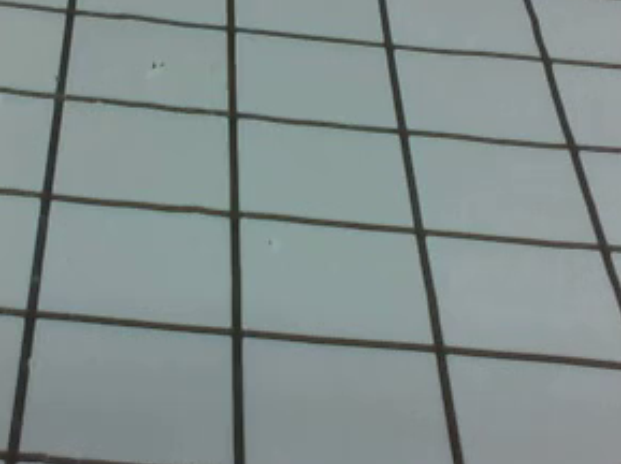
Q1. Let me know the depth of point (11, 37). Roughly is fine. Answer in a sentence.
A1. The estimated depth of point (11, 37) from the camera is 0.41 m.

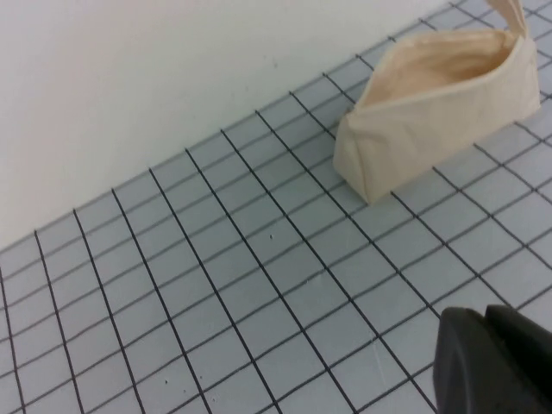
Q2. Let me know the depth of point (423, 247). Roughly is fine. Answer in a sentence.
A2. The estimated depth of point (423, 247) from the camera is 0.48 m.

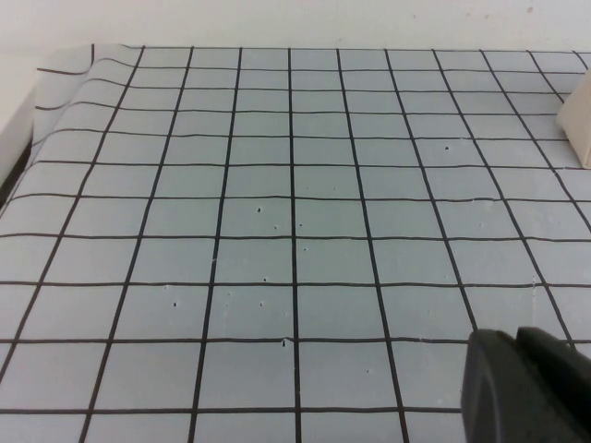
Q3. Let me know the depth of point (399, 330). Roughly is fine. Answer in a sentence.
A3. The estimated depth of point (399, 330) from the camera is 0.31 m.

